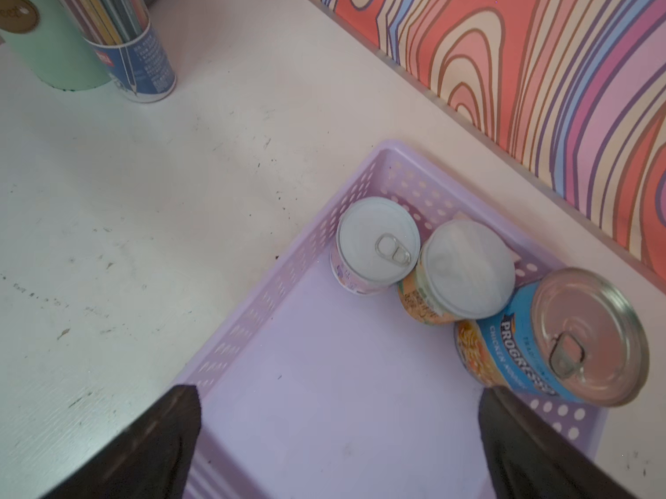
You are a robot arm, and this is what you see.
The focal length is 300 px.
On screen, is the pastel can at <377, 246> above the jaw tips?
yep

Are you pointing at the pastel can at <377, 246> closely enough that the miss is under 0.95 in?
nope

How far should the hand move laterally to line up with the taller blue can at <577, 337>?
right by 6 in

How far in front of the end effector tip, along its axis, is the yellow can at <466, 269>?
6 in

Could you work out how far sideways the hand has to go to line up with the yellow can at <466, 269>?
right by 4 in

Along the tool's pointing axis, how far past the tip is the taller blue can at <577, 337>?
4 in

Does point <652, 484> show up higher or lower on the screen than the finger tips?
lower

